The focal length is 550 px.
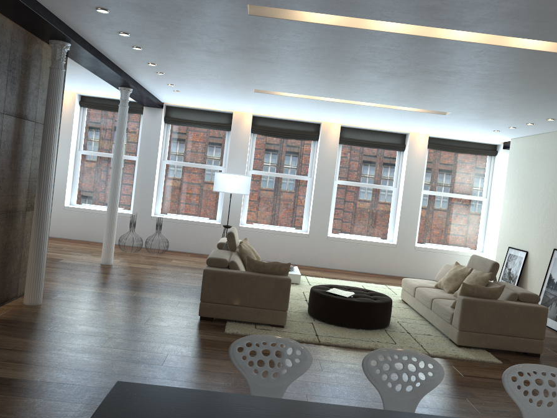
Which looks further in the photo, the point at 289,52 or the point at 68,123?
the point at 68,123

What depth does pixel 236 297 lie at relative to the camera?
622 centimetres

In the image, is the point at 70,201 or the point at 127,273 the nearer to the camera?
the point at 127,273

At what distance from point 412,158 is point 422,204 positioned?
3.53 feet

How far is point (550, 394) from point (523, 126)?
6.85 m

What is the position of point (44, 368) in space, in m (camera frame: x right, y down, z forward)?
(-1.82, 1.24, 4.28)

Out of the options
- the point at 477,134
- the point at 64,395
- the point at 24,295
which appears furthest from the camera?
the point at 477,134

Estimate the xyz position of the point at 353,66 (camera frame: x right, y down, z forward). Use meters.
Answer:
(0.82, -1.55, 6.01)

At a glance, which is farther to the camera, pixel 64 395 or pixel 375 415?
pixel 64 395

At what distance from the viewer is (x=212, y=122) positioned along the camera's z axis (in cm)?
1156

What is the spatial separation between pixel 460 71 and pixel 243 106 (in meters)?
5.29

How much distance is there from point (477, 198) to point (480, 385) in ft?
24.3

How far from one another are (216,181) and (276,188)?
1.85 m

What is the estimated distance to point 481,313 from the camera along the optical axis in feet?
20.7

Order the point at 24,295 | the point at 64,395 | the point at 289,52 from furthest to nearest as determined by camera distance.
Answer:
the point at 24,295 → the point at 289,52 → the point at 64,395

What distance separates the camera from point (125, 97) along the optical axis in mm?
8873

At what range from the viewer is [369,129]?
11662mm

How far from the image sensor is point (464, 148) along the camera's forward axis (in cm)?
1170

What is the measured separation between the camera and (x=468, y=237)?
11931 mm

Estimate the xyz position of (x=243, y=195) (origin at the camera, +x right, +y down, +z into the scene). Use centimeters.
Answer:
(-74, -28, 1153)

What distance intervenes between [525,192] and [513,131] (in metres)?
1.10

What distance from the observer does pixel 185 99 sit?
33.7 feet

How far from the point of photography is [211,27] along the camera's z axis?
16.6ft
